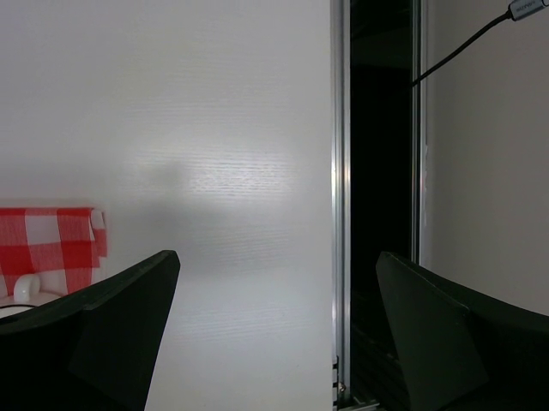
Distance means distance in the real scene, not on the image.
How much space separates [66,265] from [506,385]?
398 millimetres

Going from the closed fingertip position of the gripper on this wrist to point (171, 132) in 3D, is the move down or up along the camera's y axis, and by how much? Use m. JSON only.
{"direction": "up", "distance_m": 0.109}

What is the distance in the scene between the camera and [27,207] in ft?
1.13

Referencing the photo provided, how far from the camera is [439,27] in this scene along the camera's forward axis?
470 mm

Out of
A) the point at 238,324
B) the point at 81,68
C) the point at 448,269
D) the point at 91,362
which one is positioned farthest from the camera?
the point at 448,269

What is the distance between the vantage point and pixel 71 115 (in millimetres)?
348

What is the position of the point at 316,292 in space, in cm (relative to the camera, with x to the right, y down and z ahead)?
(4.8, 11.2, 45.5)

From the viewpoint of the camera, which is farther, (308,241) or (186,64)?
(308,241)

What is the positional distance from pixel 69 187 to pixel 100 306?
1.057 feet

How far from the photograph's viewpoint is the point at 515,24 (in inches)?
15.57

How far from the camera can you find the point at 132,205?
37.5 cm

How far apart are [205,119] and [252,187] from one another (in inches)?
3.82

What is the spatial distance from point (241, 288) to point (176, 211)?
0.12m

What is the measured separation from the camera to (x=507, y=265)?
1.387 feet

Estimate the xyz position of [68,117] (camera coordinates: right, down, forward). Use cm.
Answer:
(-22.1, -9.6, 34.7)

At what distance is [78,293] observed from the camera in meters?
0.10

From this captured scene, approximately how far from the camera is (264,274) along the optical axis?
0.43 meters

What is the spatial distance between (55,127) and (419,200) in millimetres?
475

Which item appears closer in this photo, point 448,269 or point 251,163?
point 251,163

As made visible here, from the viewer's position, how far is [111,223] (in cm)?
37.1

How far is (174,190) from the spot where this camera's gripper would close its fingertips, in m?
0.27

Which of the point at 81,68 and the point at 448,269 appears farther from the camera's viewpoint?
the point at 448,269

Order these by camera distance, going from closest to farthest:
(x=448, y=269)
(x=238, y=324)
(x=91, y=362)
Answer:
(x=91, y=362) → (x=238, y=324) → (x=448, y=269)

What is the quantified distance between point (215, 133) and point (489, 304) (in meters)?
0.35

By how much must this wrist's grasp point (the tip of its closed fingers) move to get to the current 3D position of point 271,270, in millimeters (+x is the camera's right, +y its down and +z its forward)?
(-9, 56, 284)

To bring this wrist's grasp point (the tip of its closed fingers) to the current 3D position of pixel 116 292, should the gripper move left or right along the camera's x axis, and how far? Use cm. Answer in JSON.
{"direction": "left", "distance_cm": 4.6}

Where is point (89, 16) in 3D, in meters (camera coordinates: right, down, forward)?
(-0.197, -0.199, 0.343)
